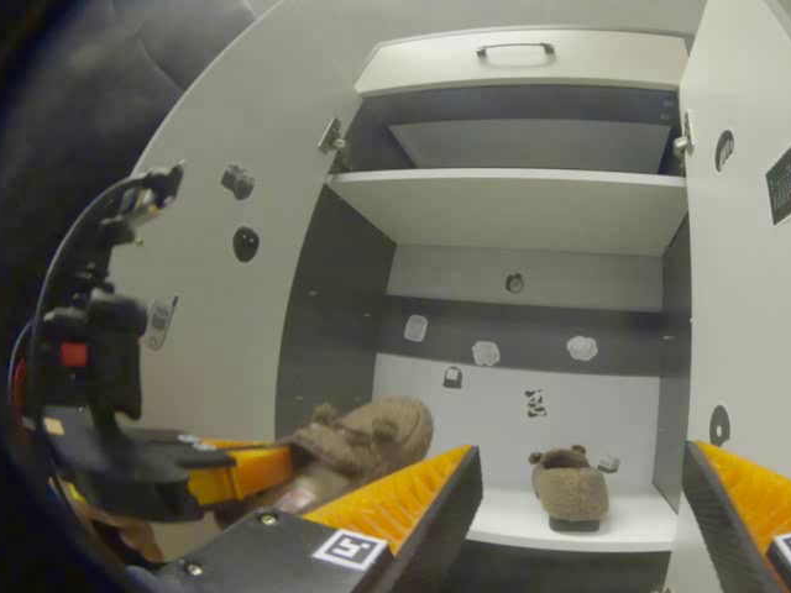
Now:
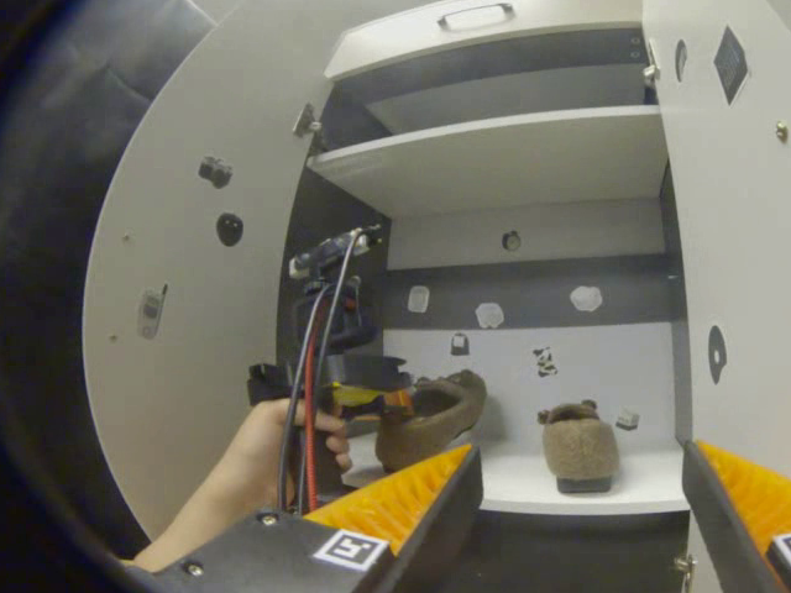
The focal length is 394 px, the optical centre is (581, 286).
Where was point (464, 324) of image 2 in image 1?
[459, 358]
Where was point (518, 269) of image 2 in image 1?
[519, 312]
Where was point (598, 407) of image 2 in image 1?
[587, 452]
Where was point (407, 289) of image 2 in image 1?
[405, 317]
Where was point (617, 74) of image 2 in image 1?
[643, 134]
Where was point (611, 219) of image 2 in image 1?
[614, 271]
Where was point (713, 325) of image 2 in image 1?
[719, 404]
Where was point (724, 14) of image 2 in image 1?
[789, 136]
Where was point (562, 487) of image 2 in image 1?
[555, 525]
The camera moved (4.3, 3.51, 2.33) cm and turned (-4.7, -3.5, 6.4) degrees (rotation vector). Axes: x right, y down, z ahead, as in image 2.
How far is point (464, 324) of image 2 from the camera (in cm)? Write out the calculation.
Match in image 1: (459, 358)
Lens distortion: too large to triangulate
Estimated depth ~ 65.3 cm
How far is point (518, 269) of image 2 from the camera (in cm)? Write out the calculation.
Match in image 1: (519, 312)
Lens distortion: small
Corrected for the turn = (519, 312) rotated by (4.7, 3.5, -6.4) degrees = (545, 285)
Parallax in x = 545 - 518 = 27 px
Pixels from centre = 545 - 581 = -36 px
Depth = (focal length * move right - pixels from centre * move ahead) / parallax = (394 * 4.3 - (-36) * 2.33) / 27 = (1694.2 - (-83.88)) / 27 = 1778.08 / 27 = 65.9 cm
